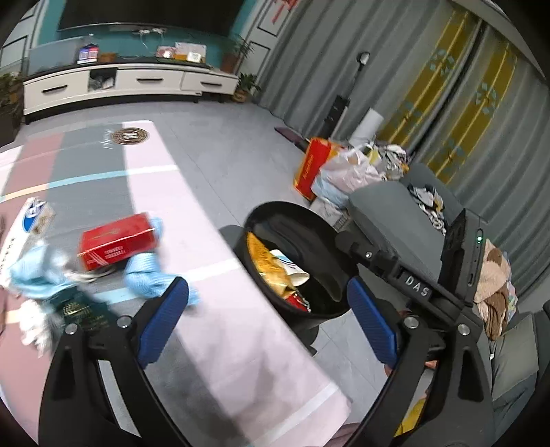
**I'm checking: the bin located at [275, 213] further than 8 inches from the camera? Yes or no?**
yes

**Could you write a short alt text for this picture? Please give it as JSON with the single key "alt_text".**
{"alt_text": "A gripper with blue-padded fingers in a living room, between a cluttered striped tabletop and a grey sofa."}

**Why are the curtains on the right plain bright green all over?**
They aren't green; they're grey with yellow patterned bands.

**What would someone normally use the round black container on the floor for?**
Holding trash

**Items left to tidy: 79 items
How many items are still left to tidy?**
There are 79 items left to tidy.

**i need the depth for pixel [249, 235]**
Pixel [249, 235] sits 12 inches from the camera.

